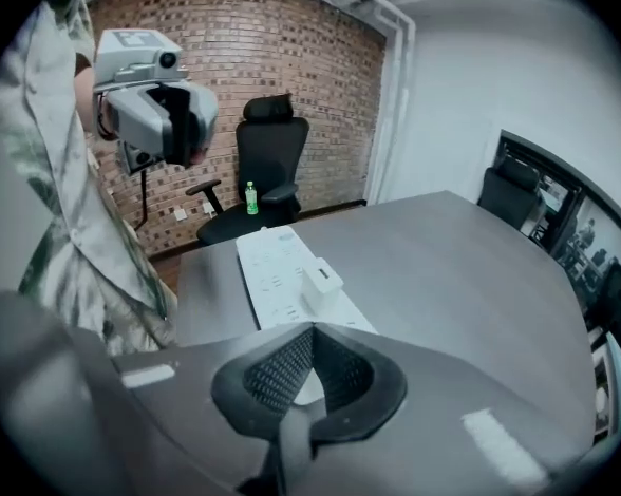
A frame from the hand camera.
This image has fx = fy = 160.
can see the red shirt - false
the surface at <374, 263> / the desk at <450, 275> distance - 126 millimetres
